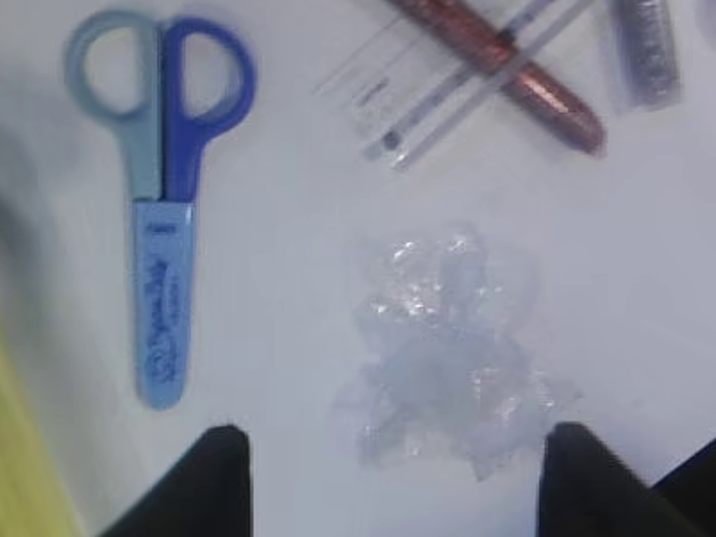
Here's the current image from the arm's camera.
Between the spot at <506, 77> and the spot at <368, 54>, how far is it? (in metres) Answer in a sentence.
The segment joining the spot at <368, 54> and the spot at <506, 77> has a length of 0.046 metres.
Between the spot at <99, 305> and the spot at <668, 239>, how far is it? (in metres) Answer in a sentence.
The segment joining the spot at <668, 239> and the spot at <99, 305> has a length of 0.201 metres.
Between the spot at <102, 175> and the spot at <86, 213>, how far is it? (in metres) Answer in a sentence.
The segment joining the spot at <86, 213> and the spot at <102, 175> has a length of 0.012 metres.
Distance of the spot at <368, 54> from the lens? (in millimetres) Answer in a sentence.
The spot at <368, 54> appears at a camera distance of 280 millimetres.
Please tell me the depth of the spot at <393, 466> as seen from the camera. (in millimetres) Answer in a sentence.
The range from the camera to the spot at <393, 466> is 314 millimetres.
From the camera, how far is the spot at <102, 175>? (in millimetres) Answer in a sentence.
From the lens, the spot at <102, 175> is about 269 millimetres away.
